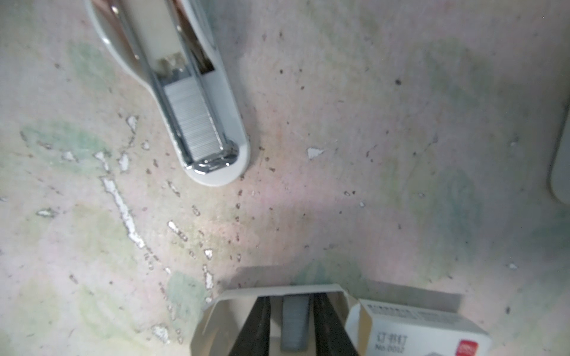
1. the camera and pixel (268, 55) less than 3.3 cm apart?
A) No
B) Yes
A
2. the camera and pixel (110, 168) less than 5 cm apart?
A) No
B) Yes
A
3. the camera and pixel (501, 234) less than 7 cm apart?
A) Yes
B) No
B
